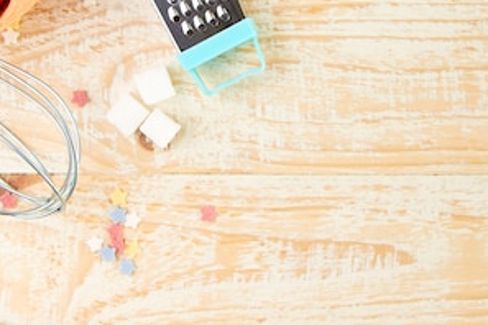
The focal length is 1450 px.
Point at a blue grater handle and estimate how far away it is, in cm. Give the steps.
Position in the image: (222, 48)
Opposite edges: (188, 71), (257, 35)
Apparent span = sqrt((257 - 188)^2 + (71 - 35)^2) = 78 px
Real span ≈ 3.1 cm
Depth = focal length * real span / apparent span = 1450 * 3.1 / 78 = 57.6 cm
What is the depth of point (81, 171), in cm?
59.8
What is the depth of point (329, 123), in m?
0.595
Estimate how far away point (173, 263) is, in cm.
59.6
